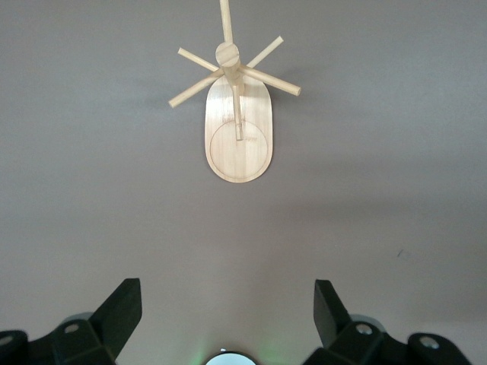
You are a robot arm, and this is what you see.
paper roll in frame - No.
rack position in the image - 237,114
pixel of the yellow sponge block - No yellow sponge block in view.
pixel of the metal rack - Not in this picture.
